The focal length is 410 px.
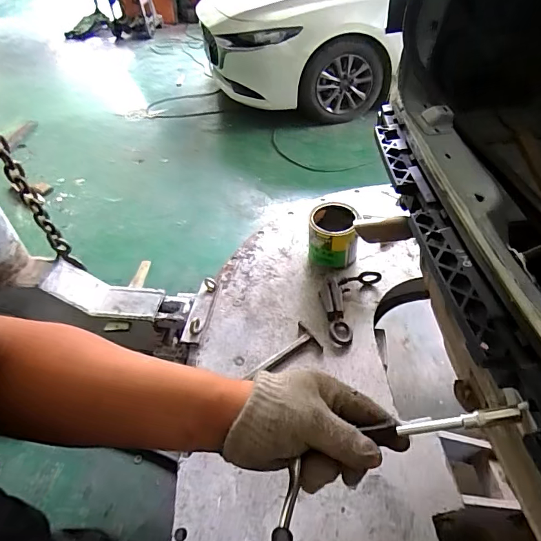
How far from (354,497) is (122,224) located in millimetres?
1894

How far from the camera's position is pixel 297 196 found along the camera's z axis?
7.998ft

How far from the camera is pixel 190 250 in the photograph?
2194 mm

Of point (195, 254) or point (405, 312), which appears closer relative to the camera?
point (405, 312)

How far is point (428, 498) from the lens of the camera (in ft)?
2.778

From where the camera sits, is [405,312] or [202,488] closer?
[202,488]

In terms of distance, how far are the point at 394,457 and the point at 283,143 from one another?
2.250 meters

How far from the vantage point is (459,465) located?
1.298m

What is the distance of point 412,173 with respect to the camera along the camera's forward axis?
0.546 m

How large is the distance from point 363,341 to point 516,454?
1.869 ft

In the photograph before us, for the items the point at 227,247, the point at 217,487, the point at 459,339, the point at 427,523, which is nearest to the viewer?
the point at 459,339

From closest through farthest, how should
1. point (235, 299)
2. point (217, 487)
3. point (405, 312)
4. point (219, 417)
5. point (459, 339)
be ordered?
point (219, 417), point (459, 339), point (217, 487), point (235, 299), point (405, 312)

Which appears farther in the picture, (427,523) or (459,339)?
(427,523)

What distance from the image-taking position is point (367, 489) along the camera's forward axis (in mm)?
864

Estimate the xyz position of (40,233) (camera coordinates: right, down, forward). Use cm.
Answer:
(-127.8, -24.0, 243.5)

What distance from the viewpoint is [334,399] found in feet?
1.255

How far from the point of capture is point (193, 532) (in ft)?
2.845

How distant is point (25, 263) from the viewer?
3.841ft

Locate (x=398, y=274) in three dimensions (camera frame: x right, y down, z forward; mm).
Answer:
(414, 1, 1268)

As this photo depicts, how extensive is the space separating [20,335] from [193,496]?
0.640 metres

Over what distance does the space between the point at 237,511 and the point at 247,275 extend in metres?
0.629

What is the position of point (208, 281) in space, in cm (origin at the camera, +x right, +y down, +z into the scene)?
(-17.4, 2.0, 125.2)
